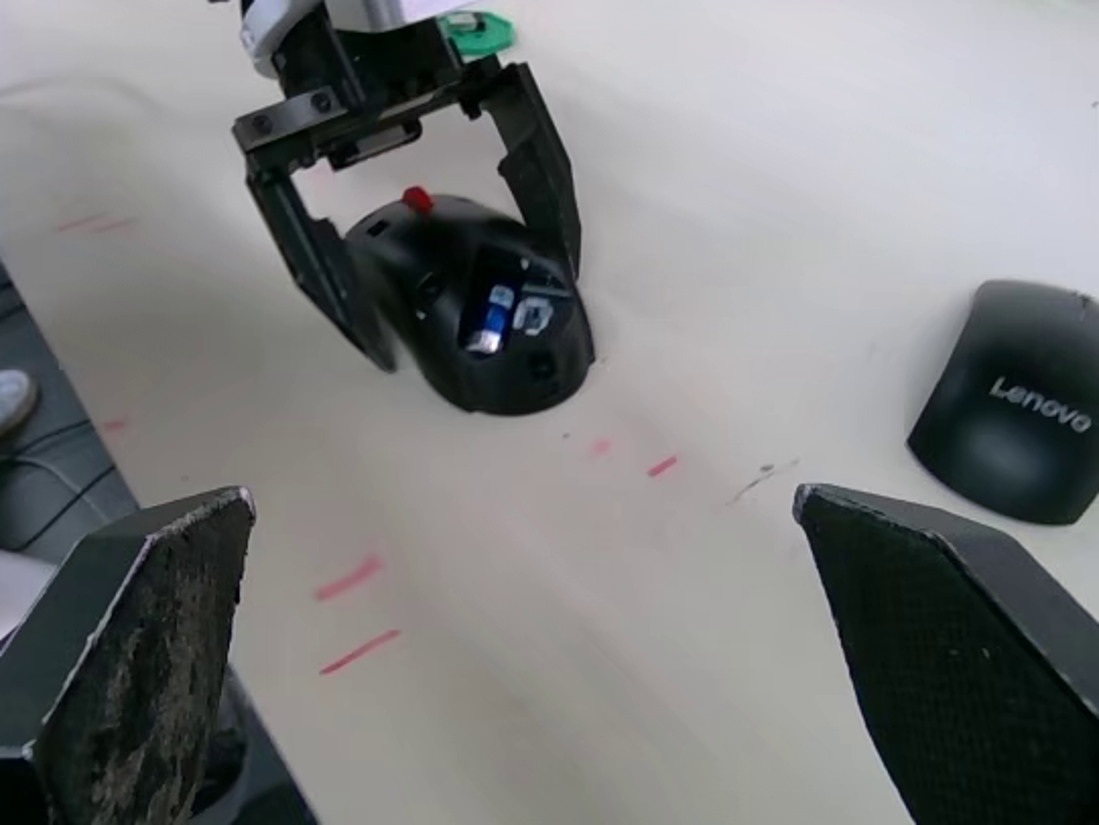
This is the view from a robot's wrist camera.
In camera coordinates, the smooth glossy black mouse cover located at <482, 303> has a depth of 24.9 cm.
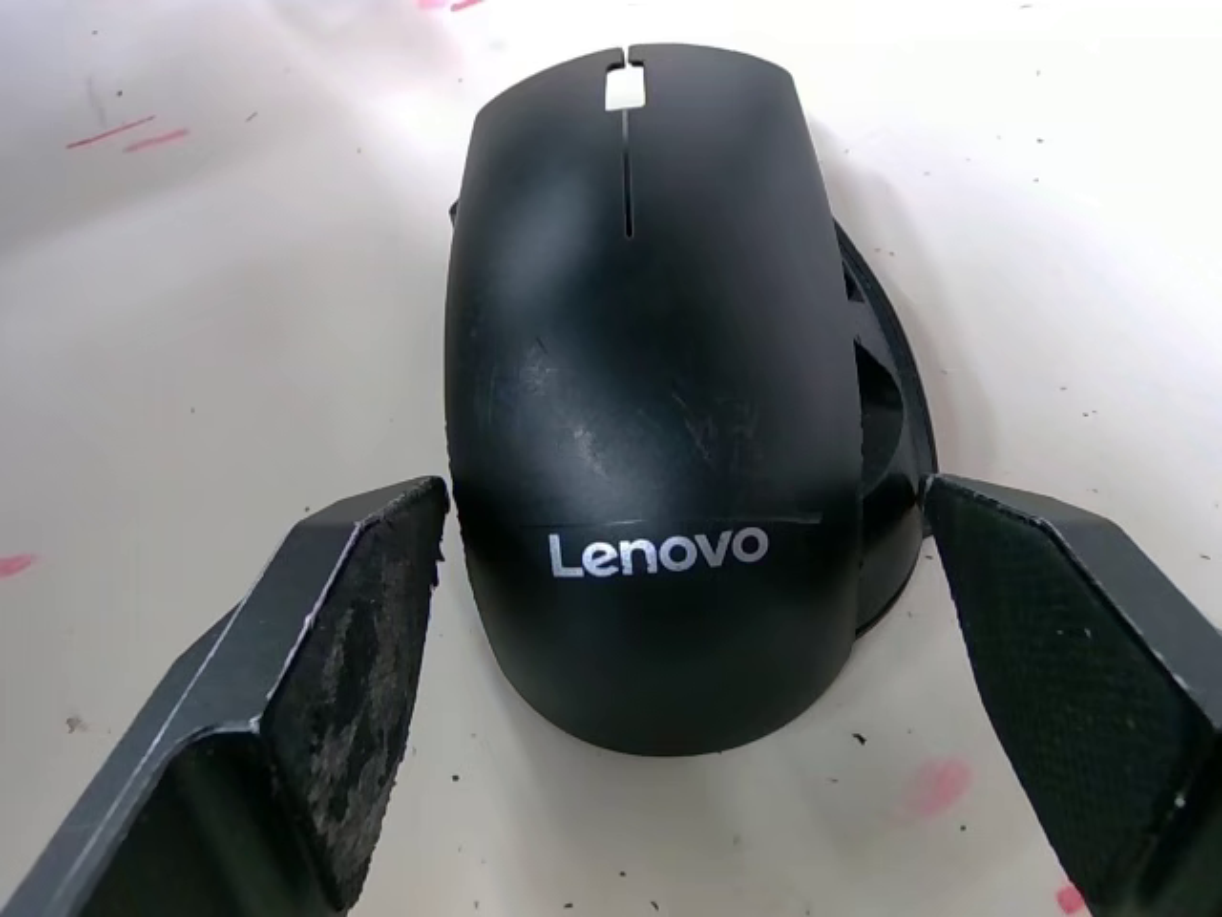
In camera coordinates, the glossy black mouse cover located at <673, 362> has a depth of 9.6 cm.
